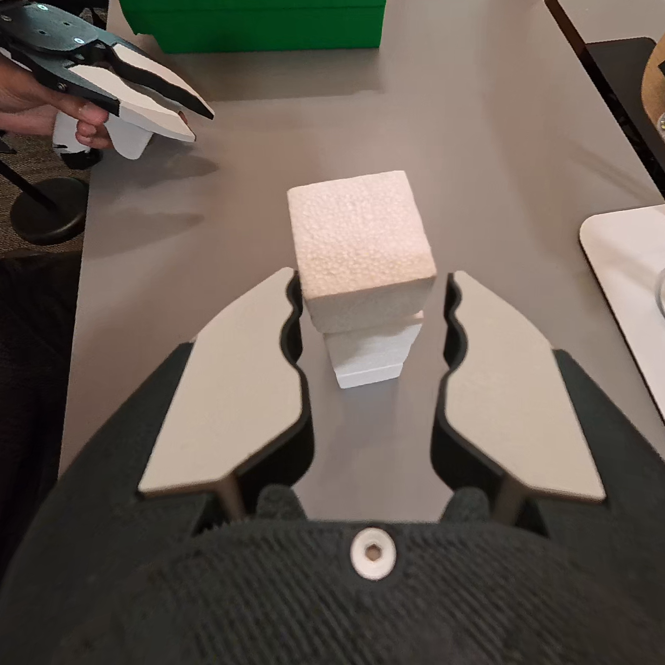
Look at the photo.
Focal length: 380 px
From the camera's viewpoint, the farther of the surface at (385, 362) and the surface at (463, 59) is the surface at (463, 59).
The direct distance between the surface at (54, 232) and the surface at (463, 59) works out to 124.5 cm.
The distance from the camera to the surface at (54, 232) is 119.5 cm.
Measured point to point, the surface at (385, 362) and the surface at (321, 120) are 30.7 cm apart.
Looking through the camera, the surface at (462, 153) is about 37.7 cm away.
